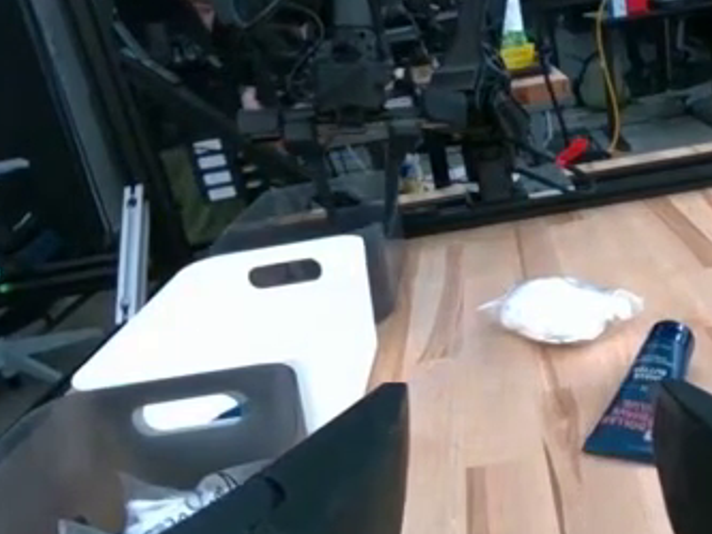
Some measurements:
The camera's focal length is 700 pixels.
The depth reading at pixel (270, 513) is 6.7 cm.
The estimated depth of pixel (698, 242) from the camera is 57.2 cm.
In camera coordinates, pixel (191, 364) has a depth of 44.4 cm.
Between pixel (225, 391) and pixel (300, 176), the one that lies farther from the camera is pixel (300, 176).
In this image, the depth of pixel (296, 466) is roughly 7.7 cm.
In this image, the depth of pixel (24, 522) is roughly 34.5 cm.
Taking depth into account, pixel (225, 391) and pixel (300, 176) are 44.4 cm apart.
